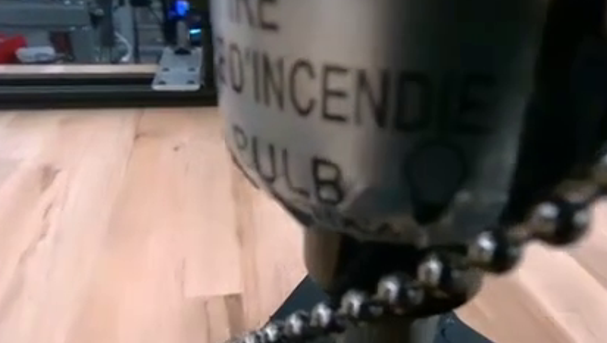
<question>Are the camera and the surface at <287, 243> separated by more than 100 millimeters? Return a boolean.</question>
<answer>true</answer>
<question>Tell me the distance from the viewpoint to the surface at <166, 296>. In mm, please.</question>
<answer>232</answer>
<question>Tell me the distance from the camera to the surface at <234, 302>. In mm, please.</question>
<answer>232</answer>
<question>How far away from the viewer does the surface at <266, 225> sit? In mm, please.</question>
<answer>290</answer>
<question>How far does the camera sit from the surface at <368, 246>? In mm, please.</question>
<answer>54</answer>
